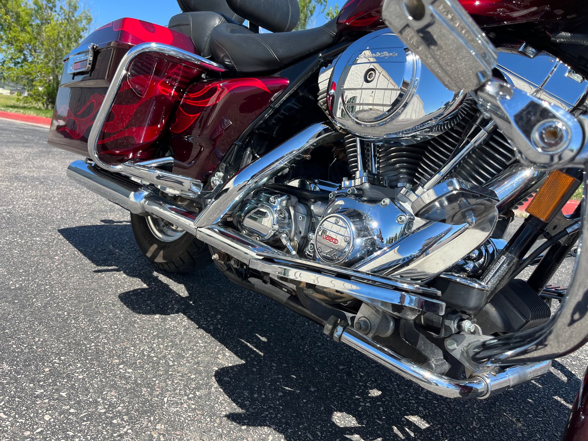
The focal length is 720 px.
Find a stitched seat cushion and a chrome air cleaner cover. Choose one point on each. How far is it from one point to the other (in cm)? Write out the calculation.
Stitched seat cushion: at (267, 47), depth ≈ 147.6 cm
Chrome air cleaner cover: at (386, 92), depth ≈ 116.5 cm
Difference across the image ≈ 25.2 cm
Depth difference = 147.6 − 116.5 = 31.1 cm
Straight-line distance = √(difference across the image² + depth difference²) = √(25.2² + 31.1²) = 40.0 cm
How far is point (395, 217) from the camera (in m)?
1.21
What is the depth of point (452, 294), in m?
1.16
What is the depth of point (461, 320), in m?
1.19
